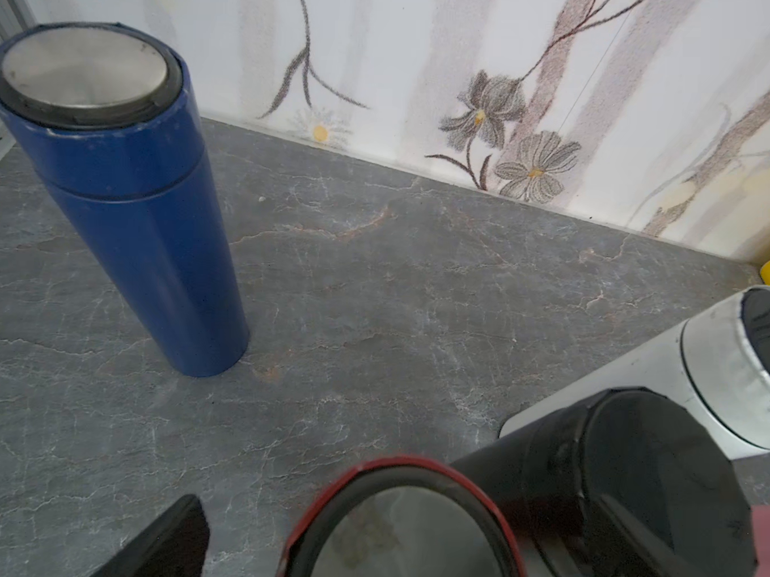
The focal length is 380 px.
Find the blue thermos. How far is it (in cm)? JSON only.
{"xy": [130, 202], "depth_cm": 14.9}
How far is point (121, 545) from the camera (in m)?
0.241
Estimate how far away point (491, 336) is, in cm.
39.4
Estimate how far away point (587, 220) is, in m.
0.523
